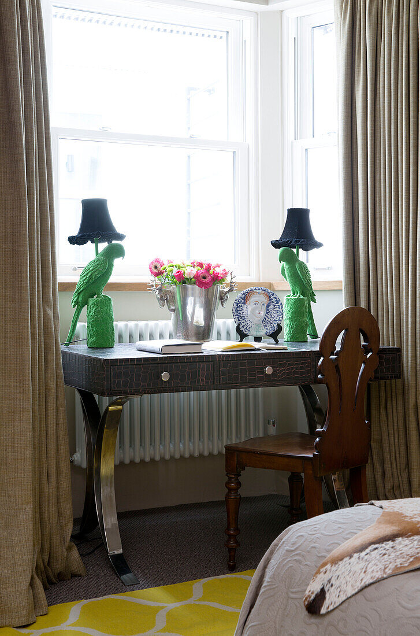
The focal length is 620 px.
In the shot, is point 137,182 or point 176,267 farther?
point 137,182

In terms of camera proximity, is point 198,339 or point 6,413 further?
point 198,339

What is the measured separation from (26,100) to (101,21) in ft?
3.44

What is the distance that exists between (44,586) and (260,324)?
124 cm

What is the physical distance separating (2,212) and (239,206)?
4.64 feet

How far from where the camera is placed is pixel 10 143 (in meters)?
1.93

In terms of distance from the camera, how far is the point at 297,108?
121 inches

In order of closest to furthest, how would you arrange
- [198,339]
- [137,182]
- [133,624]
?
[133,624] < [198,339] < [137,182]

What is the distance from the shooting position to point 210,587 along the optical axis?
6.63 feet

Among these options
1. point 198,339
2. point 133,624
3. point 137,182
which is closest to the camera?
point 133,624

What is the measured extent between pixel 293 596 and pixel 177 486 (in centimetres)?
196

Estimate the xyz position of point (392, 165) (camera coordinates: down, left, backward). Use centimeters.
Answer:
(-63, -75, -254)

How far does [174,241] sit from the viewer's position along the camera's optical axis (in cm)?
296

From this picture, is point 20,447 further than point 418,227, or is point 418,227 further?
point 418,227

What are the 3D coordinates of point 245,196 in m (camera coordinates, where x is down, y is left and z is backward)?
(-0.60, -0.18, -3.08)

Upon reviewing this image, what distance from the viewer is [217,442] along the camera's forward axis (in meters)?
2.84

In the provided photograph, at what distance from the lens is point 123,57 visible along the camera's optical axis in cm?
288

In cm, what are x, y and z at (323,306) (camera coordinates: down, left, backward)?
(-6, -55, -298)

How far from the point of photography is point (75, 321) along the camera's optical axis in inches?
94.0

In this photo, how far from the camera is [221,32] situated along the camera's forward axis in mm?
3066

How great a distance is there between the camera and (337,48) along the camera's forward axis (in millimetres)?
2748

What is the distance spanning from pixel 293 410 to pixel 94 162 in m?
1.51

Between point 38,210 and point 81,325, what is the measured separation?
65 centimetres
